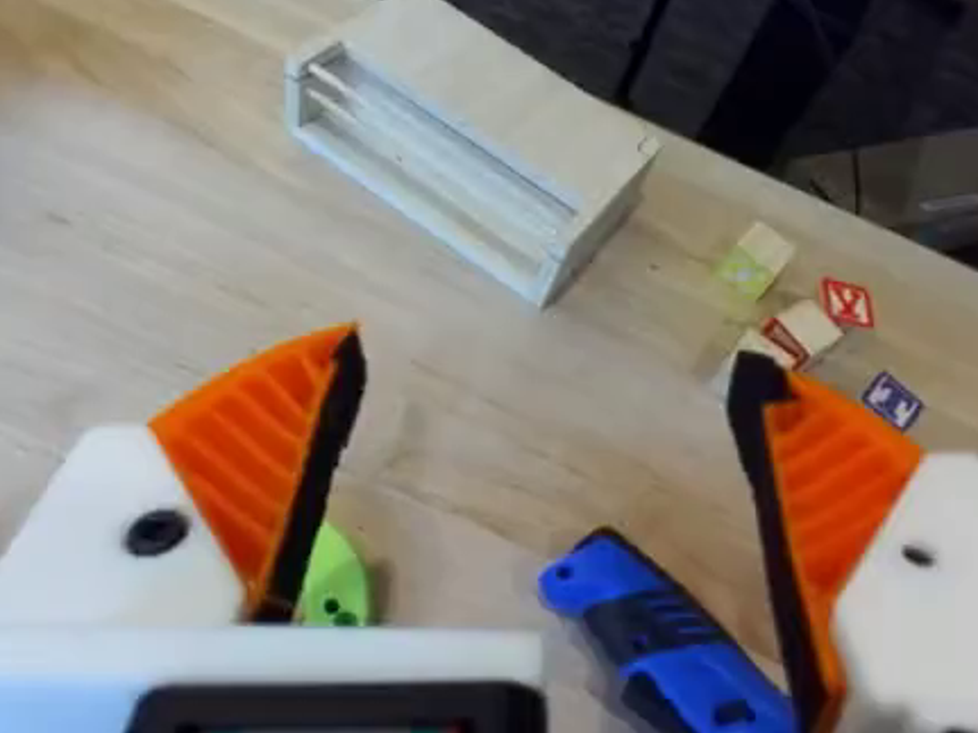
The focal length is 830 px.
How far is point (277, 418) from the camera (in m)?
0.152
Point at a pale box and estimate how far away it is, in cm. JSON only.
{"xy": [468, 141], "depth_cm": 46.0}
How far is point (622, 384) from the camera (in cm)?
44.5
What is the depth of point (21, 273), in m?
0.395
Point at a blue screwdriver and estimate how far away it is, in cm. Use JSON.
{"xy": [665, 643], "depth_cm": 33.5}
